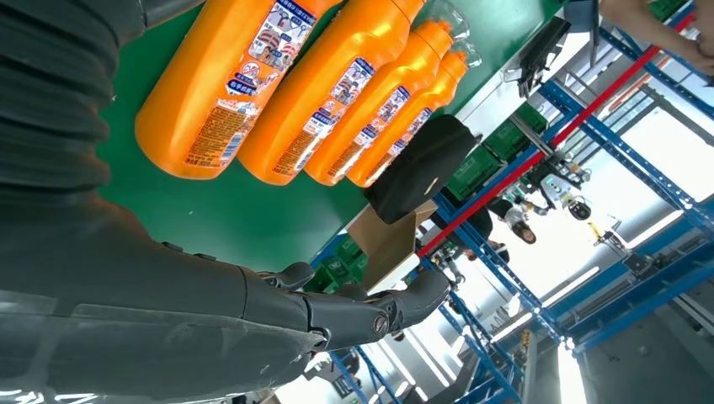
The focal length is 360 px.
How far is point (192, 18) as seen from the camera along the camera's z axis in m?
0.297

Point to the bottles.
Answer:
[245,84]
